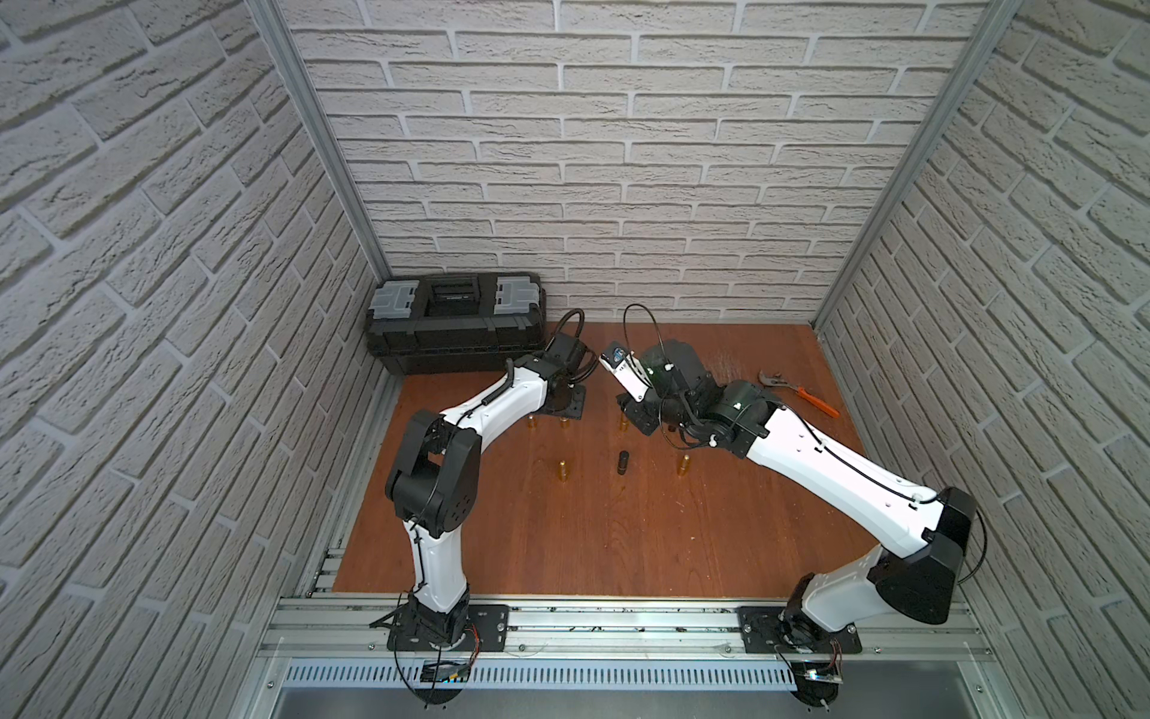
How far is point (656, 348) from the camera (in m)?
0.58
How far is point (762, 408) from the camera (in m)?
0.51
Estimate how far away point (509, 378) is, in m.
0.63
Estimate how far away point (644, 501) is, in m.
0.91
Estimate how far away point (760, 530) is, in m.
0.87
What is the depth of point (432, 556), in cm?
56.2
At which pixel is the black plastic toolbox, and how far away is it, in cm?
(460, 321), 98.3 cm
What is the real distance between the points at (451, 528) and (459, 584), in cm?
19.7
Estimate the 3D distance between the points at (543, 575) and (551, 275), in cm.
72.1
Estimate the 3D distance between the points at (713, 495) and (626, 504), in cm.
18.4
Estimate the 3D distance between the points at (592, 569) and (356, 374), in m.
0.70
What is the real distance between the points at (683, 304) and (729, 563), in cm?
67.9
